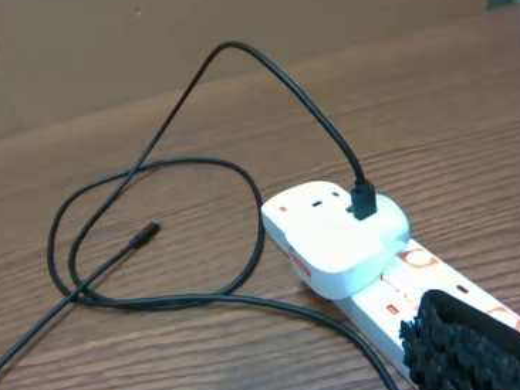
Operator: hand left of the white adapter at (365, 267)? (yes/no)
Robot: yes
Operator: Taking the white adapter as the starting point, is the connector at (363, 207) up or down in the frame?
Robot: up
Operator: On which side of the connector do the gripper's jaws appear in the photo, left or right?
Robot: left
Operator: Would the fingertips stop short of the connector with the gripper advancing 7 centimeters? (yes/no)
Robot: yes
